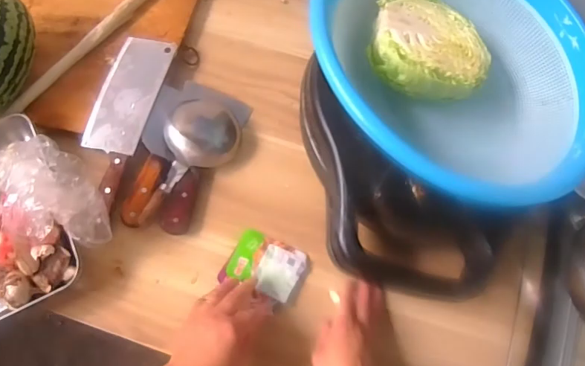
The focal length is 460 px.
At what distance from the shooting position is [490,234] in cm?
51.2

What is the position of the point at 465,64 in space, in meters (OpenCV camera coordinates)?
(0.185, -0.128, 0.454)

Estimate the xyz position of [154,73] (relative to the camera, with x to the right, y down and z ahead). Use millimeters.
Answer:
(-183, -151, 591)

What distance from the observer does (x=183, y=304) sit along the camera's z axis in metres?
0.523

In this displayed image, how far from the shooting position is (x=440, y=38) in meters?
0.462

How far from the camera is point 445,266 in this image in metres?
0.526

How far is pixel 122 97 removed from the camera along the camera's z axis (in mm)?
575

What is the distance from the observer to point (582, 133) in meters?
0.428

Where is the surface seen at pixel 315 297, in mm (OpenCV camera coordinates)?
(29, 139, 552)

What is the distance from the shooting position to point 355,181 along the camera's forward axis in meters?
0.519

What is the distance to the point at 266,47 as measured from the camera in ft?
2.186

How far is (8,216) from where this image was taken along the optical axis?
16.41 inches

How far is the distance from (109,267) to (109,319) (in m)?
0.065

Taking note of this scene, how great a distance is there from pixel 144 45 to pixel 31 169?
0.263 m
